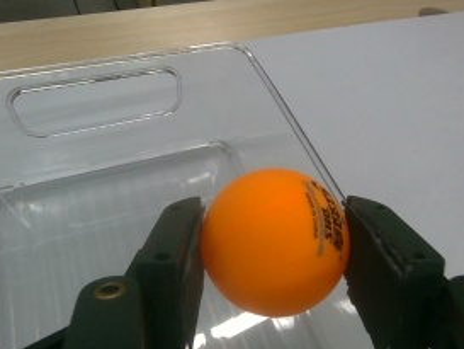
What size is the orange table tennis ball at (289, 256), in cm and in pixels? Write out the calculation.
Physical span ≈ 3.3 cm
Edges: (223, 189), (326, 293)
Span in pixels = sqrt((326 - 223)^2 + (293 - 189)^2) = 146 px
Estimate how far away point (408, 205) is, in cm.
25.0
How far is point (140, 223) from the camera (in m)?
0.220
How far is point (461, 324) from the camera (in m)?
0.060
